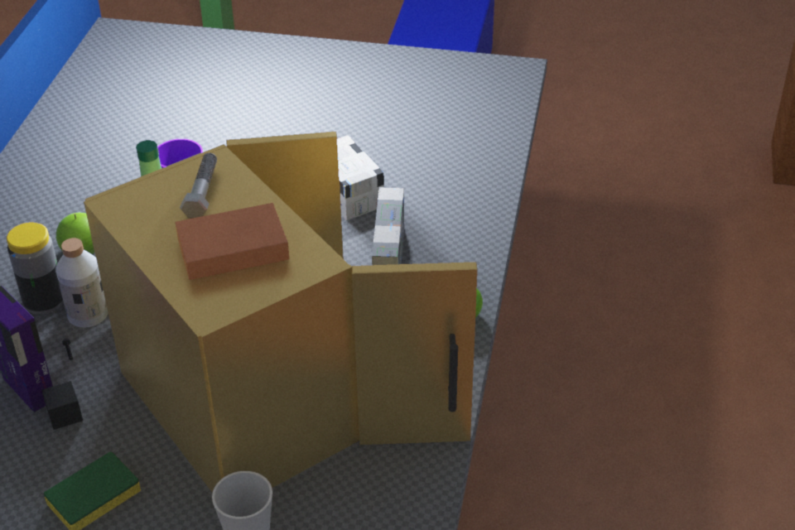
Q1. Distance from the block at (62, 405) to the box at (232, 241) in metres? Leave out the unit.
A1. 0.41

Q2. Tell me which of the spot at pixel (436, 336) and the bottle at (80, 285) is more distant from the lens.
A2. bottle at (80, 285)

Q3. How much distance separates the camera from the block at (62, 405) in metres? Leave out the unit.
A3. 1.76

